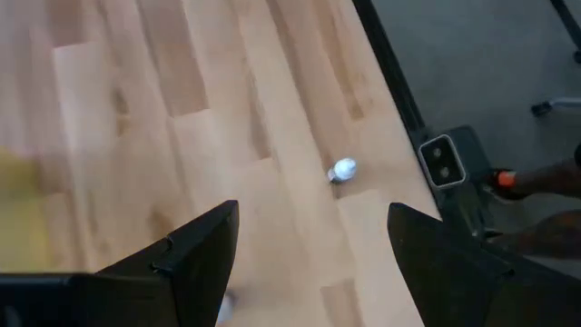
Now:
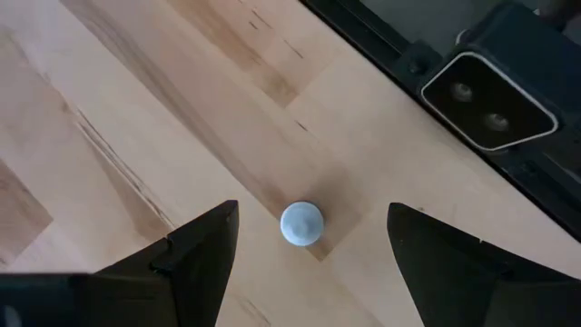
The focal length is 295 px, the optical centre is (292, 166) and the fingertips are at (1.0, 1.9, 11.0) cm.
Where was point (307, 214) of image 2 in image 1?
[350, 166]
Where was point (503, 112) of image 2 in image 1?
[449, 167]
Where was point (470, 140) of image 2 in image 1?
[430, 178]
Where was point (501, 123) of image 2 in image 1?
[446, 173]
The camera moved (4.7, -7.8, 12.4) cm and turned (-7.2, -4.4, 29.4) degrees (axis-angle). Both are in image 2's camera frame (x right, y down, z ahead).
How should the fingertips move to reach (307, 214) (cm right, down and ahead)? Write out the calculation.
Match in image 1: (350, 166)
Lens distortion: small
Without the rotation = (350, 166) rotated by (7.2, 4.4, -29.4) degrees = (357, 95)
Parallax in y = 95 - 214 = -119 px
Pixels from centre = 95 - 166 = -71 px
Depth = (focal length × move down - pixels from centre × move ahead) / parallax = (295 × (-7.8) - (-71) × 12.4) / (-119) = (-2301 - (-880.4)) / (-119) = -1420.6 / (-119) = 11.9 cm
Right of the camera = (x - centre x) × depth / focal length = (307 - 292) × 11.9 / 295 = 0.6 cm
Down from the camera = (y - centre y) × depth / focal length = (214 - 166) × 11.9 / 295 = 1.9 cm
Offset = (right, down, depth) - fingertips = (0.6, 1.9, 11.9) - (1.0, 1.9, 11.0) = (-0.4, 0.0, 0.9) cm
Would the fingertips close on that exact spot? maybe
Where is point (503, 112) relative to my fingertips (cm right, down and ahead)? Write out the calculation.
Match in image 1: (449, 167)
Lens distortion: small
Without the rotation = (449, 167) rotated by (7.2, 4.4, -29.4) degrees = (452, 42)
Parallax in y = 42 - 112 = -70 px
Pixels from centre = 42 - 166 = -124 px
Depth = (focal length × move down - pixels from centre × move ahead) / parallax = (295 × (-7.8) - (-124) × 12.4) / (-70) = (-2301 - (-1537.6)) / (-70) = -763.4 / (-70) = 10.9 cm
Right of the camera = (x - centre x) × depth / focal length = (503 - 292) × 10.9 / 295 = 7.8 cm
Down from the camera = (y - centre y) × depth / focal length = (112 - 166) × 10.9 / 295 = -2.0 cm
Offset = (right, down, depth) - fingertips = (7.8, -2.0, 10.9) - (1.0, 1.9, 11.0) = (6.8, -3.9, -0.1) cm
Would the fingertips close on that exact spot? no
